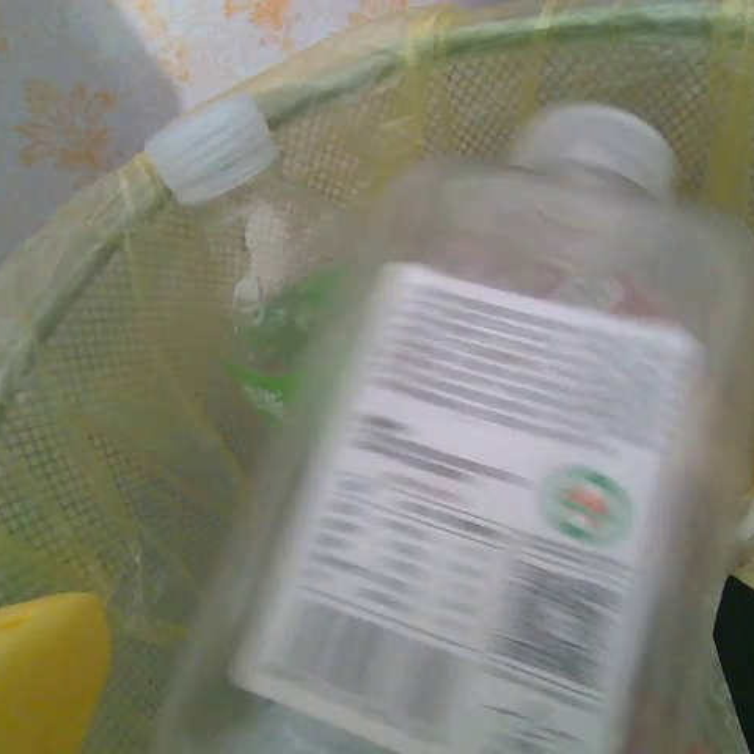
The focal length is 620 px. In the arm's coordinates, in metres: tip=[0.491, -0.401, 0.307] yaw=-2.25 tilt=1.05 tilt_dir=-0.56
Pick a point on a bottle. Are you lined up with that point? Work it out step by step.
Bottle: at (567, 384)
Spot straight below the gripper: (429, 629)
Gap right in the image ≈ 0.029 m
Gap up in the image ≈ 0.042 m
Image right, in the arm's axes = (cos(yaw), sin(yaw)) = (cos(-2.25), sin(-2.25)) = (-0.628, -0.778)
Image up, in the arm's axes = (-sin(yaw), cos(yaw)) = (0.778, -0.628)
Move = gap right * image right + gap up * image up = 0.029 * (-0.628, -0.778) + 0.042 * (0.778, -0.628) = (0.014, -0.049) m
Target = tip + move = (0.491, -0.401) + (0.014, -0.049) = (0.505, -0.450) m
Length of the move = sqrt(0.014^2 + (-0.049)^2) = 0.051 m
Lined up (within 0.02 m)? 0.051 >= 0.02, so no
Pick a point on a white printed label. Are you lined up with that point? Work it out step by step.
White printed label: at (417, 553)
Spot straight below the gripper: (429, 629)
Gap right in the image ≈ -0.002 m
Gap up in the image ≈ 0.012 m
Image right, in the arm's axes = (cos(yaw), sin(yaw)) = (cos(-2.25), sin(-2.25)) = (-0.628, -0.778)
Image up, in the arm's axes = (-sin(yaw), cos(yaw)) = (0.778, -0.628)
Move = gap right * image right + gap up * image up = -0.002 * (-0.628, -0.778) + 0.012 * (0.778, -0.628) = (0.011, -0.006) m
Target = tip + move = (0.491, -0.401) + (0.011, -0.006) = (0.502, -0.407) m
Length of the move = sqrt(0.011^2 + (-0.006)^2) = 0.013 m
Lined up (within 0.02 m)? 0.013 < 0.02, so yes
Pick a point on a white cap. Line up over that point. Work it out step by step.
White cap: at (208, 153)
Spot straight below the gripper: (429, 629)
Gap right in the image ≈ -0.051 m
Gap up in the image ≈ 0.112 m
Image right, in the arm's axes = (cos(yaw), sin(yaw)) = (cos(-2.25), sin(-2.25)) = (-0.628, -0.778)
Image up, in the arm's axes = (-sin(yaw), cos(yaw)) = (0.778, -0.628)
Move = gap right * image right + gap up * image up = -0.051 * (-0.628, -0.778) + 0.112 * (0.778, -0.628) = (0.119, -0.031) m
Target = tip + move = (0.491, -0.401) + (0.119, -0.031) = (0.610, -0.432) m
Length of the move = sqrt(0.119^2 + (-0.031)^2) = 0.123 m
Lined up to begin with (within 0.02 m)? 0.123 >= 0.02, so no
